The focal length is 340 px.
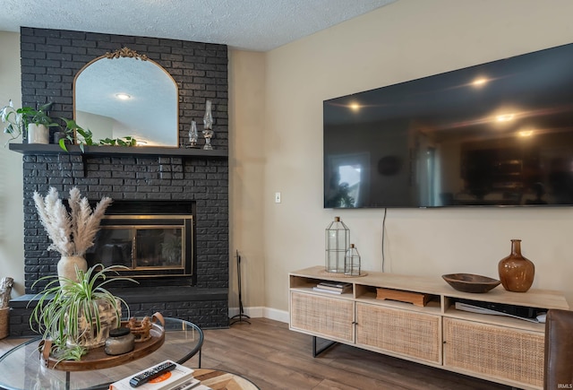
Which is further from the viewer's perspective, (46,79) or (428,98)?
(46,79)

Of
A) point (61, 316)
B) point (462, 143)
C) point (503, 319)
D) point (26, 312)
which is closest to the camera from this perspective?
point (61, 316)

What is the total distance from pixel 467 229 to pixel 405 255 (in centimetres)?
48

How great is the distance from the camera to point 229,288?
11.0 feet

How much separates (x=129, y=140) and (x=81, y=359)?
85.1 inches

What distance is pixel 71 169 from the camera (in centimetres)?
306

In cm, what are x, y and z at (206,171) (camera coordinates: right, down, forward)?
(-77, -23, 326)

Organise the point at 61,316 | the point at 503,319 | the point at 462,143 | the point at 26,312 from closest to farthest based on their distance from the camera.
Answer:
the point at 61,316, the point at 503,319, the point at 462,143, the point at 26,312

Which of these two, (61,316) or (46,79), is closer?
(61,316)

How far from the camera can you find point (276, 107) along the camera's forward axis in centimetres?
334

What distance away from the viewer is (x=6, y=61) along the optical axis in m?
3.10

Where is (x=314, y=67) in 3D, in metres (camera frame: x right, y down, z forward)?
(0.26, -1.16, 3.09)

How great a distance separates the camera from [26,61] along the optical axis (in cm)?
300

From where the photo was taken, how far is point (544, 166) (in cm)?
192

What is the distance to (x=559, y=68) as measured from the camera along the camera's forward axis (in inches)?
74.2

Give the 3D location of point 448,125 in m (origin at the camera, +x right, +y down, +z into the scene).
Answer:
(1.08, -0.46, 2.23)

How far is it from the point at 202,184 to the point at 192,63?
1.16 meters

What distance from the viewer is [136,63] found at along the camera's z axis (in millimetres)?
3176

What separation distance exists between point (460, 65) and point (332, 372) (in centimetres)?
222

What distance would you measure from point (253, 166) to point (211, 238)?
2.71 feet

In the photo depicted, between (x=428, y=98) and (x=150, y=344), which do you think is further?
(x=428, y=98)

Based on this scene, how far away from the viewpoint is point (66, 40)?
3.06 meters

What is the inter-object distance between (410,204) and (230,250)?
181cm
